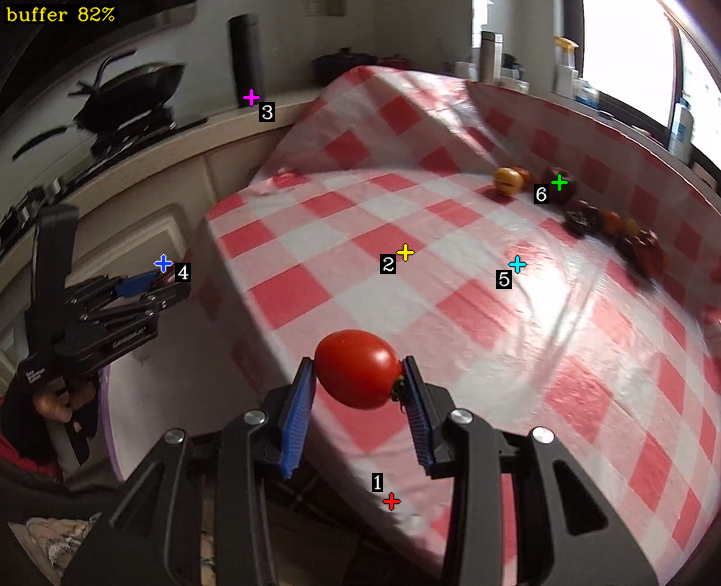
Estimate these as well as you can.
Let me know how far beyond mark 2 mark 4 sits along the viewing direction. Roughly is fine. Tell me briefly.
From the camera, mark 4 is more distant than mark 2 by 16 cm.

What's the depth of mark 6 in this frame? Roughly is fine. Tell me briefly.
From the viewpoint of this photo, mark 6 is 33 cm away.

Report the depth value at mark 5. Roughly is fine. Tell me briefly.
The range from the camera to mark 5 is 25 cm.

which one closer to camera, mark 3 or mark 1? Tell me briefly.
Between mark 3 and mark 1, the lens is nearest to mark 1.

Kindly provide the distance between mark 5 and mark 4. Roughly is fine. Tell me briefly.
Measured point to point, mark 5 and mark 4 are 56 cm apart.

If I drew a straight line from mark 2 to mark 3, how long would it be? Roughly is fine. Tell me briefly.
The direct distance between mark 2 and mark 3 works out to 51 cm.

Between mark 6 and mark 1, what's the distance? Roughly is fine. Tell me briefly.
Measured point to point, mark 6 and mark 1 are 48 cm apart.

